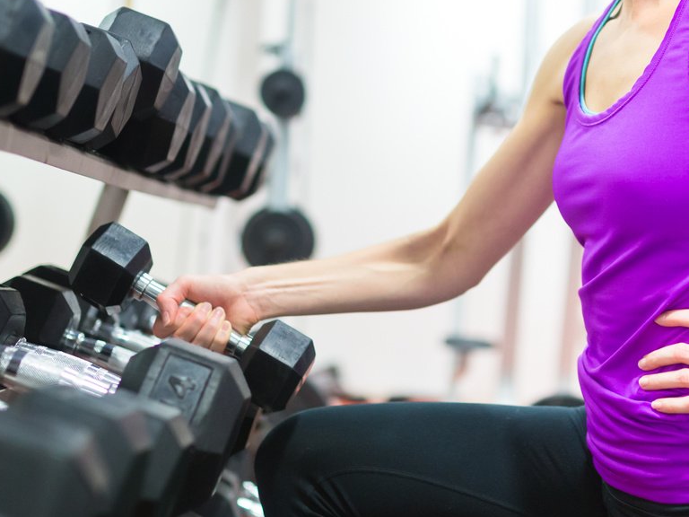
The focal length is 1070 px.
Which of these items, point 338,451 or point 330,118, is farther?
point 330,118

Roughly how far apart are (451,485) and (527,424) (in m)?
0.11

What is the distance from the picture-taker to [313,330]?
18.2ft

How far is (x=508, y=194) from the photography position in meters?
1.37

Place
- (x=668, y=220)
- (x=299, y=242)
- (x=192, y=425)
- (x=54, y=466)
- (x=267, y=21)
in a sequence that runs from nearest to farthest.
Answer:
(x=54, y=466) → (x=192, y=425) → (x=668, y=220) → (x=299, y=242) → (x=267, y=21)

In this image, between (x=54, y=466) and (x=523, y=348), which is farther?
(x=523, y=348)

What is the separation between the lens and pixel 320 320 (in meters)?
5.64

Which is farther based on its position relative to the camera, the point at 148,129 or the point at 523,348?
the point at 523,348

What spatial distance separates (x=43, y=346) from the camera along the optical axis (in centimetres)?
116

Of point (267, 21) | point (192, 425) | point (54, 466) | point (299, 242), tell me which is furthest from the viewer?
point (267, 21)

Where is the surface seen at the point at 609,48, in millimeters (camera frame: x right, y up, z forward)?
(299, 237, 1179)

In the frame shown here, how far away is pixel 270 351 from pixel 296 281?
21 cm

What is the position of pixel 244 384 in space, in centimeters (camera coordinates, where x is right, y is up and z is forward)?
(-8, -11, 92)

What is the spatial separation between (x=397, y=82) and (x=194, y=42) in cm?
202

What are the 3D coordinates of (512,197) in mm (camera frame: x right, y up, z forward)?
(218, 79, 1371)

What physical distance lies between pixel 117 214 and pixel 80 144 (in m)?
0.54

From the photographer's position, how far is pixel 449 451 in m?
1.17

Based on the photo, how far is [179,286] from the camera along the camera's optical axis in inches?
51.2

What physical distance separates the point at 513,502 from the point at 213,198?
84 cm

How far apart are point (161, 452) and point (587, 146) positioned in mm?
572

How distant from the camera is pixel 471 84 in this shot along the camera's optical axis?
563 centimetres

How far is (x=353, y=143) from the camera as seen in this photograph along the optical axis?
572 cm

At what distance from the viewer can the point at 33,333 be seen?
124 cm
